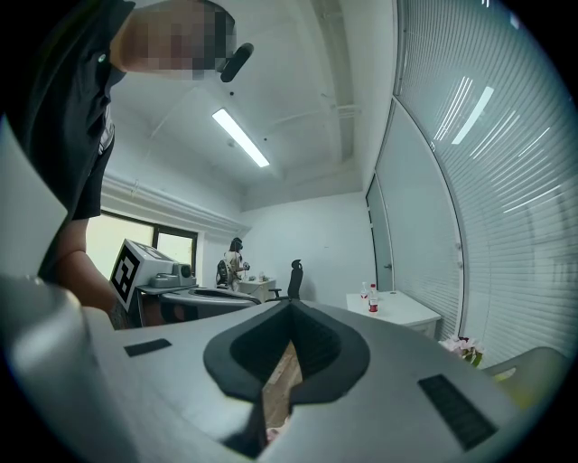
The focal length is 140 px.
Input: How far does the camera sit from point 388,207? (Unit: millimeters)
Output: 1425 mm
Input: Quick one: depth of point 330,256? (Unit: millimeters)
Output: 2609 mm
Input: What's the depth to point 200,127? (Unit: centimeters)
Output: 185.4 cm
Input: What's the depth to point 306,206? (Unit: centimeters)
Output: 296.4 cm
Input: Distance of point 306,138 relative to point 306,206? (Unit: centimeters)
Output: 140.3 cm
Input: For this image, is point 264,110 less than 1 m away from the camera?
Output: no
